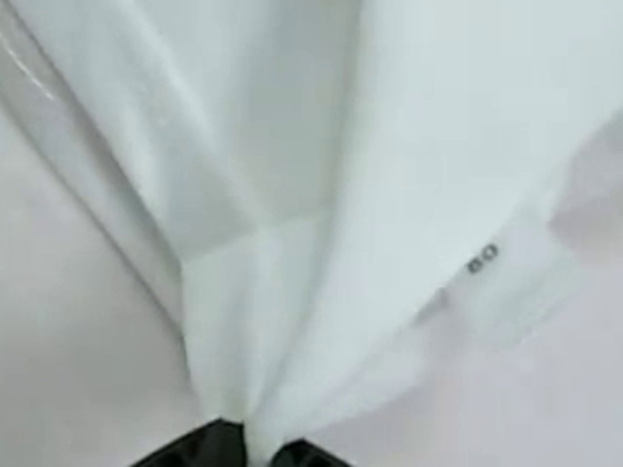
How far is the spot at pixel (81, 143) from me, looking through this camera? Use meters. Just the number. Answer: 0.170
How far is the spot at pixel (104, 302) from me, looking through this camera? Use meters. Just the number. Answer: 0.176
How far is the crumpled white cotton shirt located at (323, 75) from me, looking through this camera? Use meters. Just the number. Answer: 0.161
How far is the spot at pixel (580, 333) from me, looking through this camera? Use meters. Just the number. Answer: 0.164
